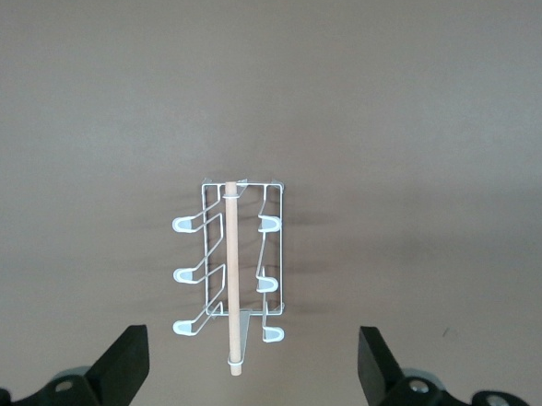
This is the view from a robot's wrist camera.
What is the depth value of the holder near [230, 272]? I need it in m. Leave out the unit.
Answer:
0.434
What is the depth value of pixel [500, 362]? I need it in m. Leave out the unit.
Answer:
0.634
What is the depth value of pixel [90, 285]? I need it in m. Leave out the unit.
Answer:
0.622
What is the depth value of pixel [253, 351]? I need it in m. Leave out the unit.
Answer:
0.635
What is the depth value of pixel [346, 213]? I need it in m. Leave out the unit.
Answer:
0.603
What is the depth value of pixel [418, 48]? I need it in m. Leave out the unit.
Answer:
0.569
